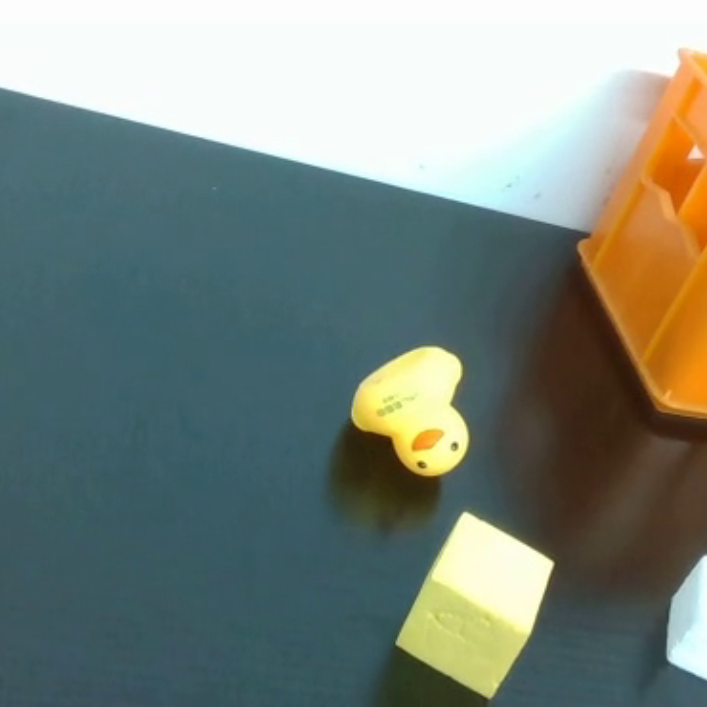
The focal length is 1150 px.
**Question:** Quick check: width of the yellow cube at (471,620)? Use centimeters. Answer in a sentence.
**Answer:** In reality, the yellow cube at (471,620) is 3.7 centimeters wide.

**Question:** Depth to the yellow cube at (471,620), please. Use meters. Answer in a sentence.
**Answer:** The yellow cube at (471,620) is at a depth of 0.378 meters.

